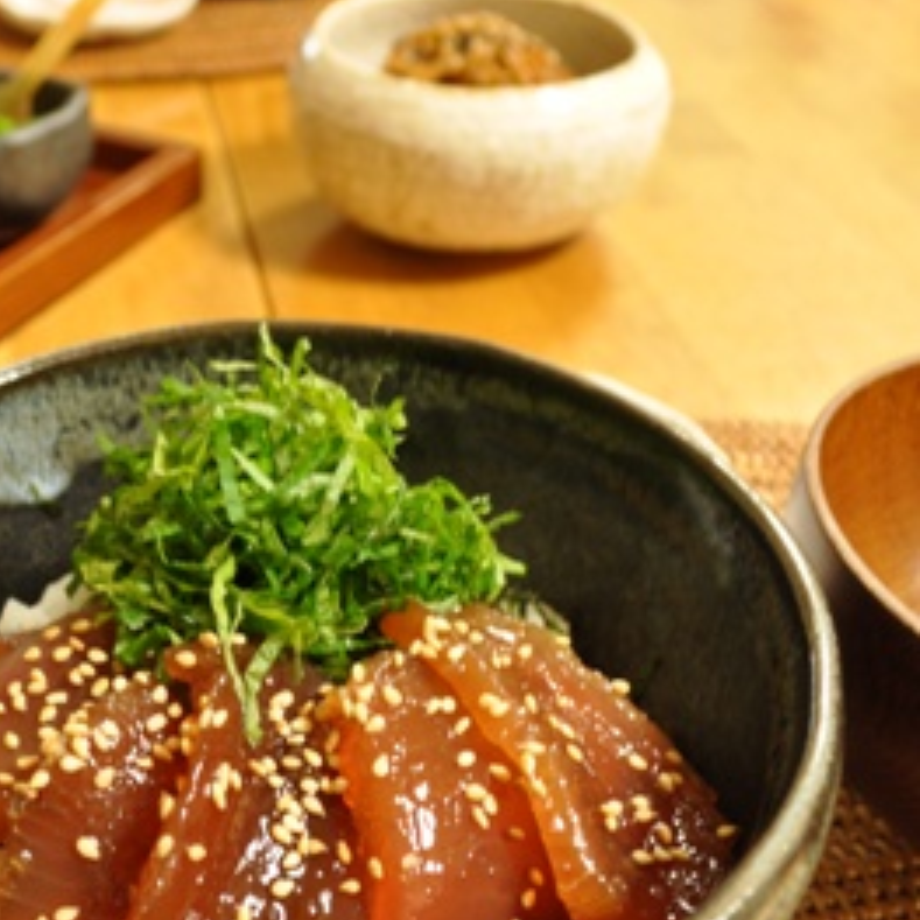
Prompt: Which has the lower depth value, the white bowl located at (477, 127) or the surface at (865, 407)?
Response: surface at (865, 407)

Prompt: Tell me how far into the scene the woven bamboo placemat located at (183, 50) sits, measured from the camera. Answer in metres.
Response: 0.927

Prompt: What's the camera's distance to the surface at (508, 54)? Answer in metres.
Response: 0.743

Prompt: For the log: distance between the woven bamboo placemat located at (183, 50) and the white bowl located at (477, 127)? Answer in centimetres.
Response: 25.5

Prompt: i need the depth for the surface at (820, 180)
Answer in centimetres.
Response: 82.2

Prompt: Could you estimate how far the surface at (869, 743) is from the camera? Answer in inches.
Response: 19.4

